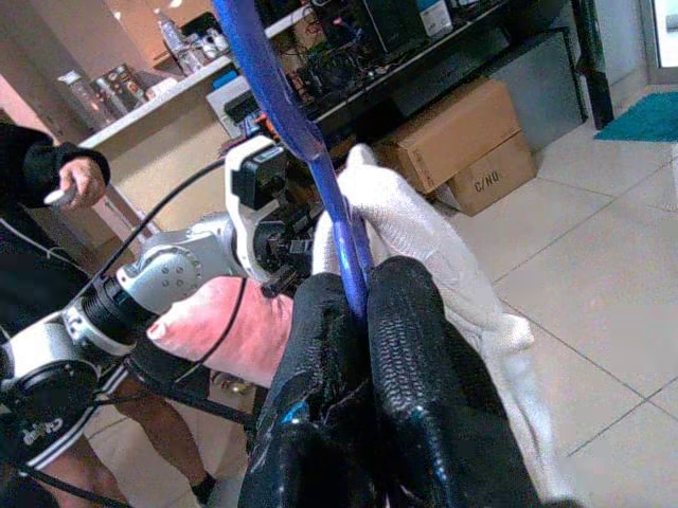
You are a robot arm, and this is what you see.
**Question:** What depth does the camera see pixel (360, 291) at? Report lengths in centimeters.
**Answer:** It's roughly 8.2 centimeters from the lens.

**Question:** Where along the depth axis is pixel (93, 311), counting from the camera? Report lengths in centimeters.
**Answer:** It's about 35.7 centimeters away.

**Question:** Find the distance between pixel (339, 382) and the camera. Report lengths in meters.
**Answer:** The depth is 0.063 meters.

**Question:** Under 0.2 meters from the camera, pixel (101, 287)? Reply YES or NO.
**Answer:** NO

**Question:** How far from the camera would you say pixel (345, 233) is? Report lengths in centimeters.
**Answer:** 9.1 centimeters, roughly.

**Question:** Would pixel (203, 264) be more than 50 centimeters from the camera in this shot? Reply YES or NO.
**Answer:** NO

